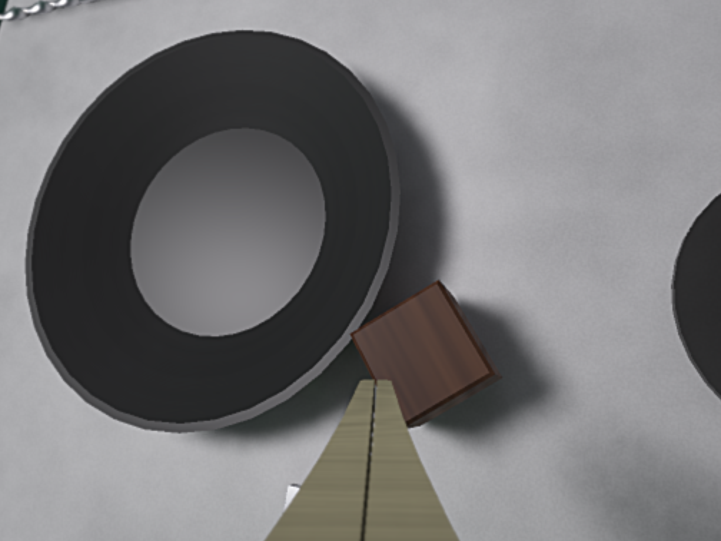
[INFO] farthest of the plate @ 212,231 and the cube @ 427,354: plate
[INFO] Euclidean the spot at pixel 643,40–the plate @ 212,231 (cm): 17.4
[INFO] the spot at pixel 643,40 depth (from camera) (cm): 19.1
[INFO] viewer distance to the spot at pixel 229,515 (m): 0.201
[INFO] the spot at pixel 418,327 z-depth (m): 0.163
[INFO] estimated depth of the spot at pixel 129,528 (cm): 21.1
